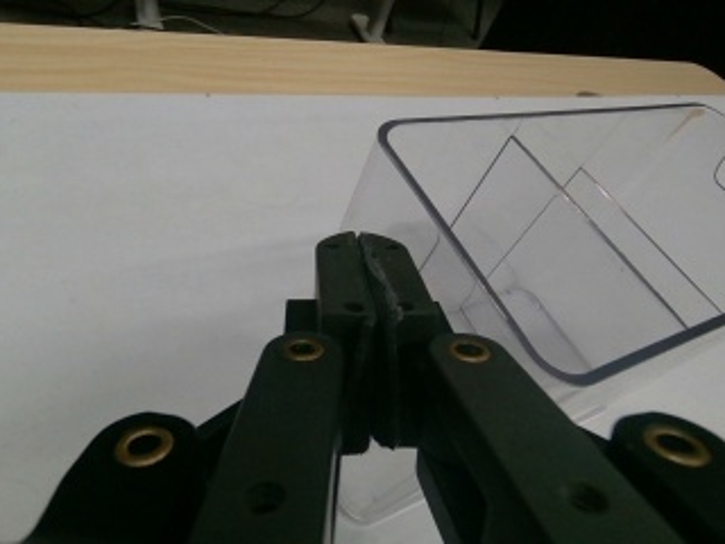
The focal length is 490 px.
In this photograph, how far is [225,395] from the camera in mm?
161

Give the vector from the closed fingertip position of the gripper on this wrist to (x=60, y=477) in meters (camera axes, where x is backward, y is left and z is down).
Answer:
(-0.019, 0.086, 0.056)

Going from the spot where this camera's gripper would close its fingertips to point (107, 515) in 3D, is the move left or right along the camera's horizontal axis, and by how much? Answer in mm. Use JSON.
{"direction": "left", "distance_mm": 27}

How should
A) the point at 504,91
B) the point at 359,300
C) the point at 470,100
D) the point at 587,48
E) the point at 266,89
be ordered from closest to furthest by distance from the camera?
the point at 359,300 → the point at 266,89 → the point at 470,100 → the point at 504,91 → the point at 587,48

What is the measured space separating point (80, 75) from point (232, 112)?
92 millimetres

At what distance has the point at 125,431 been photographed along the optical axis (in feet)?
0.195

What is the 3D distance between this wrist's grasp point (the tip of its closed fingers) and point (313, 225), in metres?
0.114

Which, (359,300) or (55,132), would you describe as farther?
(55,132)

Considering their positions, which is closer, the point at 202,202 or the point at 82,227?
the point at 82,227

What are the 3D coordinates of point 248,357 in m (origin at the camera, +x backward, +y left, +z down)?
(-0.172, 0.041, 0.030)

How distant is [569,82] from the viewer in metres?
0.448

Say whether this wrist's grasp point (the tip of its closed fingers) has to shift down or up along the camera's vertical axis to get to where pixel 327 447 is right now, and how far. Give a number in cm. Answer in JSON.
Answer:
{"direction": "down", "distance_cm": 1.8}

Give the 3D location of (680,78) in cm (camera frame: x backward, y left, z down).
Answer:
(-53.8, -33.1, -20.3)

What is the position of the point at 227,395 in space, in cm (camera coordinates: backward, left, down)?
(-16.1, 4.5, 4.1)

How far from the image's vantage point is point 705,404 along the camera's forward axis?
0.229 metres

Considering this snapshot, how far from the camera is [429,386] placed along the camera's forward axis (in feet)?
0.245

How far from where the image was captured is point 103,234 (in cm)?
18.3

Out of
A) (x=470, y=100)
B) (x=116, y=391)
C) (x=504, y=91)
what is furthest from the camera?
(x=504, y=91)

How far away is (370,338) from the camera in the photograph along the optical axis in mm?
84

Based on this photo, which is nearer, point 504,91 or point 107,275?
point 107,275

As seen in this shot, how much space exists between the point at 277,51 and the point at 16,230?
8.87 inches

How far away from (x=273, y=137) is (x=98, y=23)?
1386 millimetres

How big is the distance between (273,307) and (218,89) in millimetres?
169

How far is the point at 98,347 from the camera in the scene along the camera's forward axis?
156 millimetres

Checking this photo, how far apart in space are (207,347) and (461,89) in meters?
0.297

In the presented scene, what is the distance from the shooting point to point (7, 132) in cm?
19.8

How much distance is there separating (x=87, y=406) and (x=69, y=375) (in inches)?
0.50
